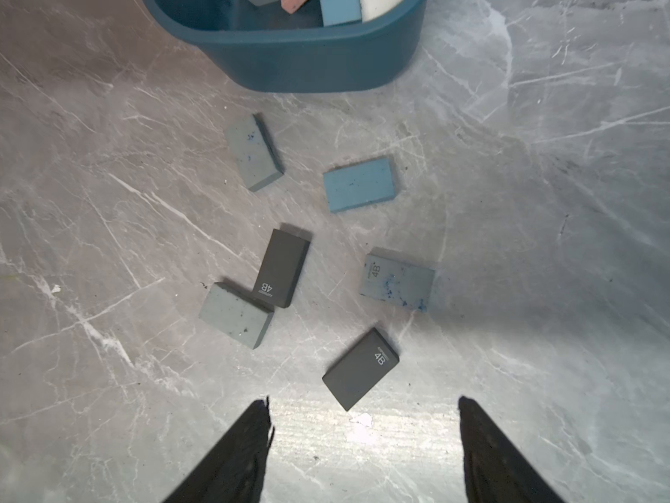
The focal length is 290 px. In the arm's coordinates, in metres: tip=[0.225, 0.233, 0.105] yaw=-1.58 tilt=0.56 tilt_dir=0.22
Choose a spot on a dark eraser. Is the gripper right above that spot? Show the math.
Dark eraser: pixel (371, 358)
Where the gripper would land: (384, 352)
Gap right in the image ~ -0.008 m
Gap up in the image ~ -0.004 m
Image right, in the arm's axes = (cos(yaw), sin(yaw)) = (cos(-1.58), sin(-1.58)) = (-0.009, -1.000)
Image up, in the arm's axes = (-sin(yaw), cos(yaw)) = (1.000, -0.009)
Move = gap right * image right + gap up * image up = -0.008 * (-0.009, -1.000) + (-0.004) * (1.000, -0.009) = (-0.004, 0.008) m
Target = tip + move = (0.225, 0.233) + (-0.004, 0.008) = (0.221, 0.241) m
Distance to move = sqrt((-0.004)**2 + 0.008**2) = 0.009 m
Lined up (within 0.02 m)? 0.009 < 0.02, so yes
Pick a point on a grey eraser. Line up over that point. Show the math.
Grey eraser: pixel (231, 312)
Where the gripper would land: (384, 352)
Gap right in the image ~ -0.101 m
Gap up in the image ~ 0.020 m
Image right, in the arm's axes = (cos(yaw), sin(yaw)) = (cos(-1.58), sin(-1.58)) = (-0.009, -1.000)
Image up, in the arm's axes = (-sin(yaw), cos(yaw)) = (1.000, -0.009)
Move = gap right * image right + gap up * image up = -0.101 * (-0.009, -1.000) + 0.020 * (1.000, -0.009) = (0.021, 0.101) m
Target = tip + move = (0.225, 0.233) + (0.021, 0.101) = (0.246, 0.334) m
Distance to move = sqrt(0.021**2 + 0.101**2) = 0.103 m
Lined up to begin with (within 0.02 m)? 0.103 >= 0.02, so no
